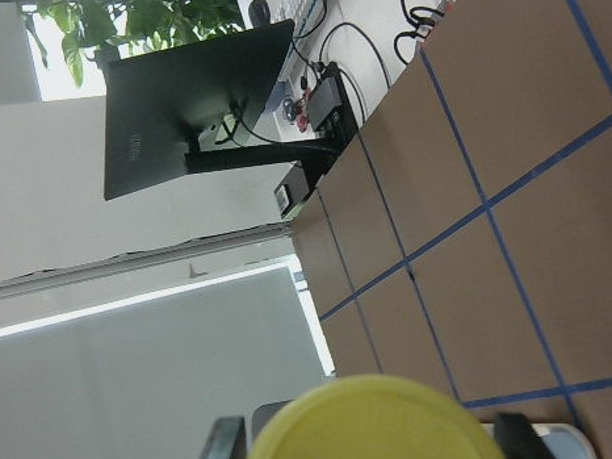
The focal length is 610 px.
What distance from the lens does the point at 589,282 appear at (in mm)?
640

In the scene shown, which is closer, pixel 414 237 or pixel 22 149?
pixel 414 237

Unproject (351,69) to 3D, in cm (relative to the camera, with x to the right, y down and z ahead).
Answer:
(8.8, -31.0, 117.6)

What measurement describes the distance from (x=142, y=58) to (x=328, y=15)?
0.461 metres

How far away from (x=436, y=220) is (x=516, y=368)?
23.3 cm

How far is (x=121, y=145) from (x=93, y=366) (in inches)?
61.34

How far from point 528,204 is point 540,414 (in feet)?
0.884

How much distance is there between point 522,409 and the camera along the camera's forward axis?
78.9 cm

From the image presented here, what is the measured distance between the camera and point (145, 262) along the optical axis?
1325 millimetres

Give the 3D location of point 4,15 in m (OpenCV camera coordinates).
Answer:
(-1.337, -0.951, 2.734)

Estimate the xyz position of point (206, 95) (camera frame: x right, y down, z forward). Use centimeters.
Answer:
(-17.5, -23.7, 108.1)

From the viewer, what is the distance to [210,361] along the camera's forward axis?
257.6cm

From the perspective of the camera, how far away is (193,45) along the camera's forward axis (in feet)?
3.042

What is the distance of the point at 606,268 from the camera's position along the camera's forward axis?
61.6 centimetres

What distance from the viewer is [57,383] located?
2.364m

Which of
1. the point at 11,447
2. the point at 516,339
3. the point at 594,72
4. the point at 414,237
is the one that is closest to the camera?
the point at 594,72

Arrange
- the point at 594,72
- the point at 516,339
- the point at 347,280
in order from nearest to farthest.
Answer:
the point at 594,72 → the point at 516,339 → the point at 347,280

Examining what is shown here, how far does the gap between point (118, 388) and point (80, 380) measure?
146mm

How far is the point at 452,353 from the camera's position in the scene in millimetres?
917

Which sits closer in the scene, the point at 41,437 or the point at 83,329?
the point at 41,437

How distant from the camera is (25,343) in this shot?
7.780ft

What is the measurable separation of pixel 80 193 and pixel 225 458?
8.692 ft

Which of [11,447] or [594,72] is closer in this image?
[594,72]
